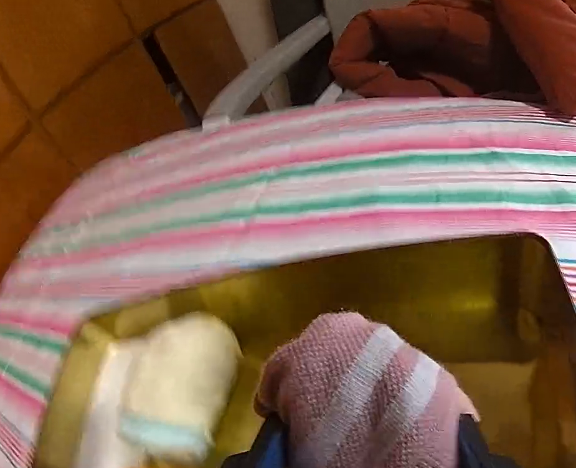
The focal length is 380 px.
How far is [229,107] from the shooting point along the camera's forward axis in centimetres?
60.5

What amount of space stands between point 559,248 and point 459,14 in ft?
0.959

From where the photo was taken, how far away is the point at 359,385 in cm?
9.3

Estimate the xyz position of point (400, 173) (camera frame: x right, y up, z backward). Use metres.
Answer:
(0.078, 0.045, -0.265)

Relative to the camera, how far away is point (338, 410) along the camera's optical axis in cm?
9.1

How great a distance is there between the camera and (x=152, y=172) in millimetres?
481

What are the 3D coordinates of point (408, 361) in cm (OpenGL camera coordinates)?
(3.2, -3.4, -9.6)

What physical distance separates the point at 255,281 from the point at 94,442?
5.66 inches

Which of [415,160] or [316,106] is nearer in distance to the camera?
[415,160]

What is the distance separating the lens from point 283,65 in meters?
0.703

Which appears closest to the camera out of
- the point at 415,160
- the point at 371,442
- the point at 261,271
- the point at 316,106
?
the point at 371,442

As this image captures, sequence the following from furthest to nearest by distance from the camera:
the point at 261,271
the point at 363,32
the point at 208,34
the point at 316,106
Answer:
the point at 208,34, the point at 316,106, the point at 363,32, the point at 261,271

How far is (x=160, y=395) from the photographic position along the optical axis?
165 mm

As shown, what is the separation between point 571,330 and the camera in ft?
0.334

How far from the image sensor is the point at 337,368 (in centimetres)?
9.6

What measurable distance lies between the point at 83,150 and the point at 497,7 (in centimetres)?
88.6

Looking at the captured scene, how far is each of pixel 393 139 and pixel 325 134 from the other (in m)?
0.072

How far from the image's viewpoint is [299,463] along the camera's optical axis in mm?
91

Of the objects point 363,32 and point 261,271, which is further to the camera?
point 363,32

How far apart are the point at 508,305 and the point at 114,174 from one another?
0.579 metres

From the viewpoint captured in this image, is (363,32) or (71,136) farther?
(71,136)

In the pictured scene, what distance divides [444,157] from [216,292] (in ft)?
0.600

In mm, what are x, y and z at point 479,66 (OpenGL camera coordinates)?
(181, 183, -334)
